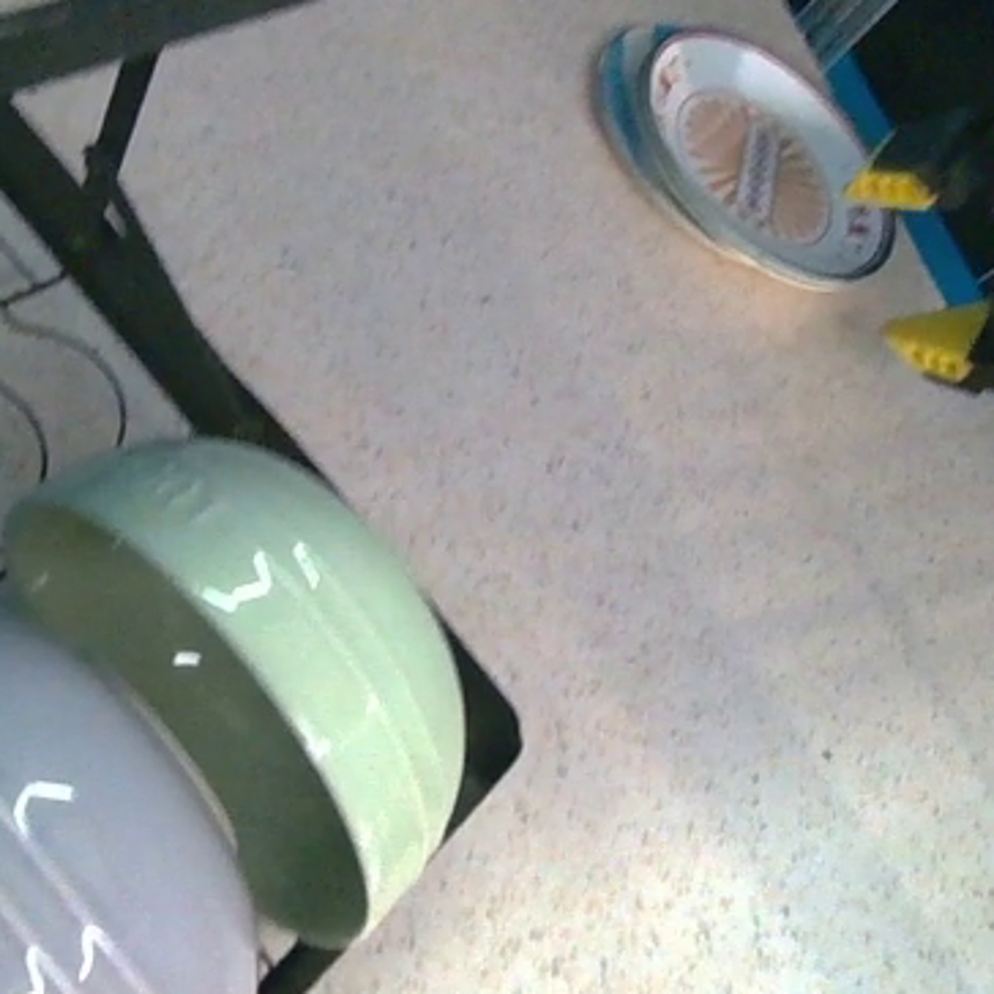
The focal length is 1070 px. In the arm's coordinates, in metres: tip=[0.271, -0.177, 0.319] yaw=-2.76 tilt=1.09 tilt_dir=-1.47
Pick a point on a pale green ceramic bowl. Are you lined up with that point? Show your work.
Pale green ceramic bowl: pixel (195, 566)
Spot straight below the gripper: (112, 969)
Offset right in the image ~ 0.003 m
Offset up in the image ~ 0.084 m
Image right, in the arm's axes = (cos(yaw), sin(yaw)) = (cos(-2.76), sin(-2.76)) = (-0.928, -0.372)
Image up, in the arm's axes = (-sin(yaw), cos(yaw)) = (0.372, -0.928)
Move = offset right * image right + offset up * image up = 0.003 * (-0.928, -0.372) + 0.084 * (0.372, -0.928) = (0.028, -0.079) m
New position = tip + move = (0.271, -0.177) + (0.028, -0.079) = (0.299, -0.256) m
Length of the move = sqrt(0.028**2 + (-0.079)**2) = 0.084 m
Lined up (within 0.02 m)? 0.084 >= 0.02, so no
